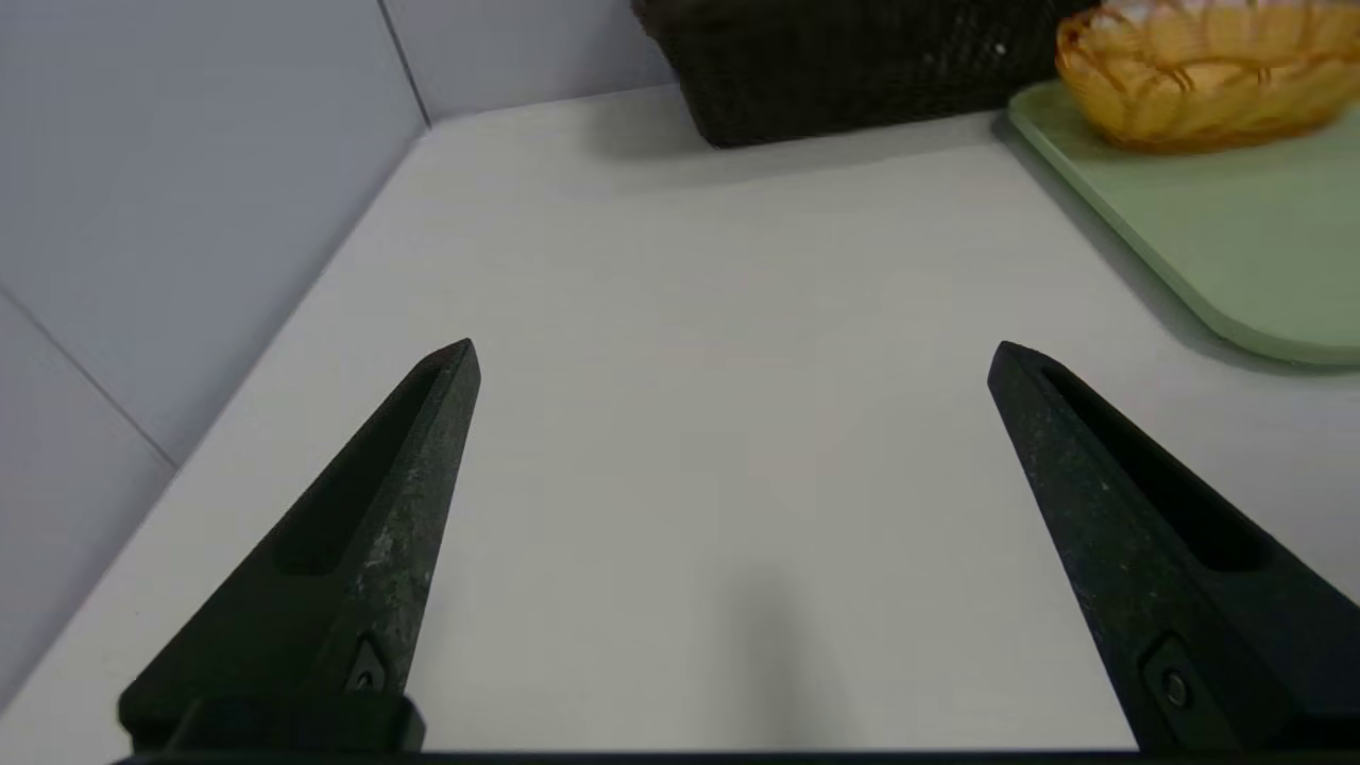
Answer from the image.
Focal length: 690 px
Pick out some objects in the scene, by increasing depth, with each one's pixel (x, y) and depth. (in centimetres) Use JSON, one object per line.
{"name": "green tray", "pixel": [1261, 243], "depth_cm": 28.3}
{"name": "amber glass bowl", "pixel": [1150, 75], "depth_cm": 32.8}
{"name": "black wicker basket", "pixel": [748, 71], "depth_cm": 41.2}

